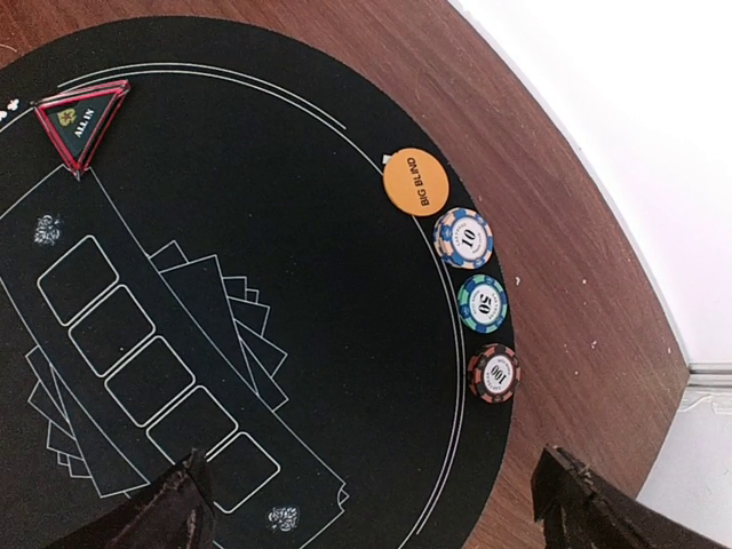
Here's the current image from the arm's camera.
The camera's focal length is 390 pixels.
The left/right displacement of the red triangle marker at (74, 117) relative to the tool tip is 0.184 m left.
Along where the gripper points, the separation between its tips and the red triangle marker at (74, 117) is 0.137 m.
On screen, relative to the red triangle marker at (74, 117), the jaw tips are lower.
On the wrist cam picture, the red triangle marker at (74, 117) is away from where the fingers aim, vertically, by 0.103 m up.
